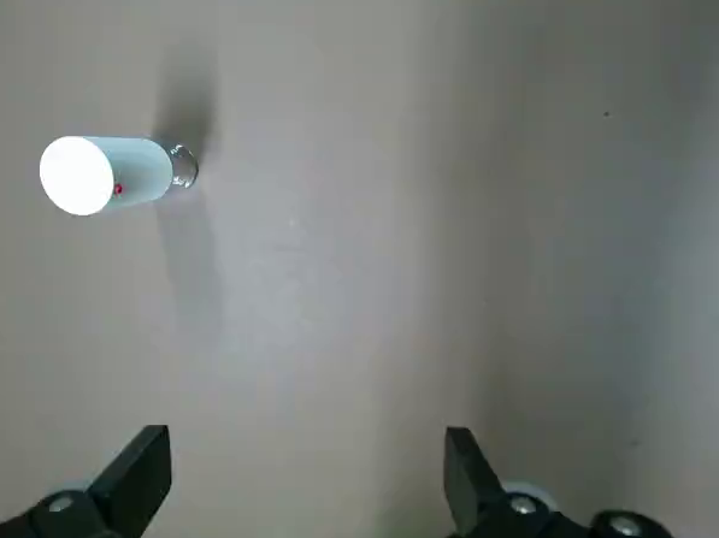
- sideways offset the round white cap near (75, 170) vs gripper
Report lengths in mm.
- left by 191 mm
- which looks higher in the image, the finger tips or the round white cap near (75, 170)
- the round white cap near (75, 170)
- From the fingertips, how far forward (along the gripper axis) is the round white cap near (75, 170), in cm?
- 20.5 cm
